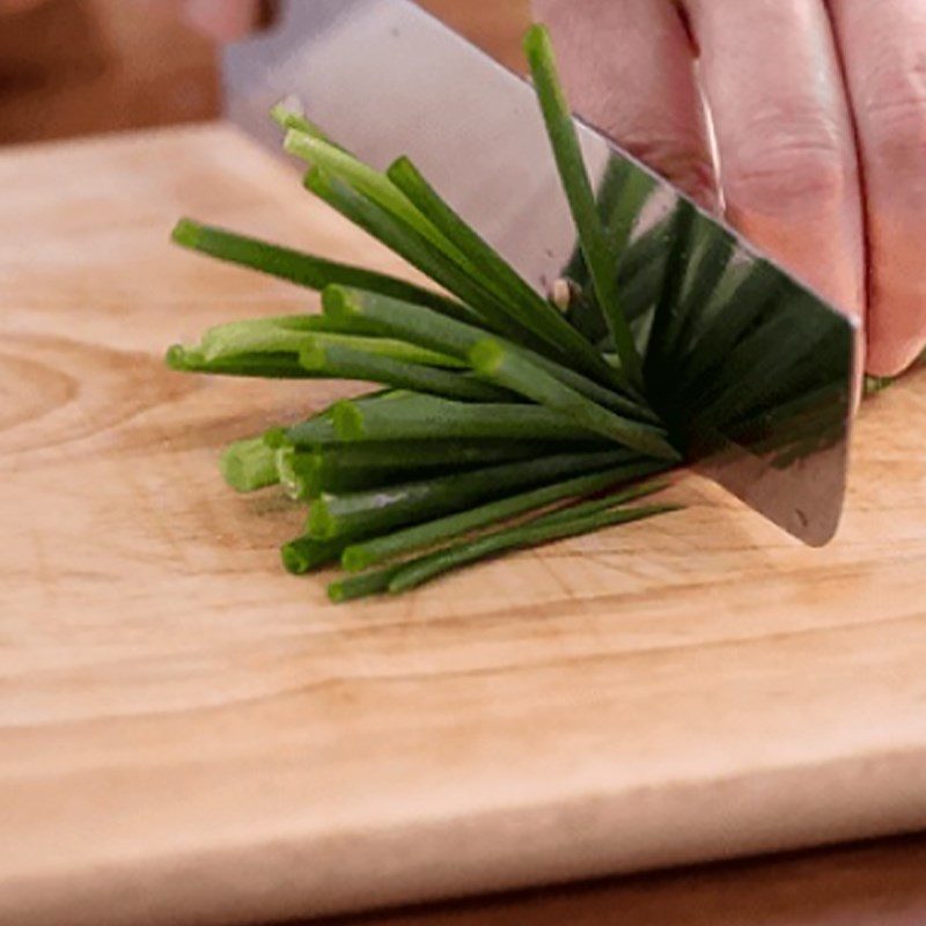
Operator: What is the maximum extent of the chopped green onion piece at x=580, y=198? Answer in mm. Tell me briefly.
Robot: 50mm or so.
Operator: the chopped green onion piece at x=580, y=198 how wide
Answer in mm. Tell me briefly.
Robot: Something like 3mm.
Operator: How far does the chopped green onion piece at x=580, y=198 lie from the point of view of this shot? Answer in mm. Tell me briefly.
Robot: Roughly 337mm.
